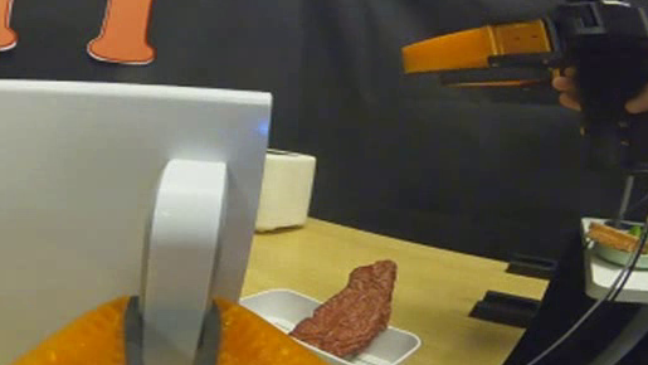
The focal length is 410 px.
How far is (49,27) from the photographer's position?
0.622 metres

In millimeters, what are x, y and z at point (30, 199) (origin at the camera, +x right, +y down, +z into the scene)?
(-100, 9, 113)

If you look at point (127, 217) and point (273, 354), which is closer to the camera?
point (273, 354)

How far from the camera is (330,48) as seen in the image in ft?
3.747

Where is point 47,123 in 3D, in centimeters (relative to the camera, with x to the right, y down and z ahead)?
(-9.0, -2.1, 10.8)

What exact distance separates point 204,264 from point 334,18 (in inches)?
46.75

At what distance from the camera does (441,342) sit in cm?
34.4

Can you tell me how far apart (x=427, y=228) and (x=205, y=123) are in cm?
102.5

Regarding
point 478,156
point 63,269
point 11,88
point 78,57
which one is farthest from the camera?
point 478,156

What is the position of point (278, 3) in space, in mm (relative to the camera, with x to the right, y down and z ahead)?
(-105, -638, 1165)

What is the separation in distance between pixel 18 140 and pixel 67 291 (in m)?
0.069

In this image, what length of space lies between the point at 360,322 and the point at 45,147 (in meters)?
0.256

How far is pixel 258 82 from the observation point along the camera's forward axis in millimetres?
1126

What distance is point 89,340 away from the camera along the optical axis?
92mm

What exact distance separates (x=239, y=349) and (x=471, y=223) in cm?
100.9

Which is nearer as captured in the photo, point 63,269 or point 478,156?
point 63,269

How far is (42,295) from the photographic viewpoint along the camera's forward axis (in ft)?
0.400

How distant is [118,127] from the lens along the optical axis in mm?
117

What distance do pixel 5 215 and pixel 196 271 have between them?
0.251 ft

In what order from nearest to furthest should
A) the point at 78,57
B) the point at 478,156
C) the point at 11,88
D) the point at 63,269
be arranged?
the point at 11,88
the point at 63,269
the point at 78,57
the point at 478,156

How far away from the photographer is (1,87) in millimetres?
100

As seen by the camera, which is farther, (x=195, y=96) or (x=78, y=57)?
(x=78, y=57)

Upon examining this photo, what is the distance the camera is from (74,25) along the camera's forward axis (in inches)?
26.26
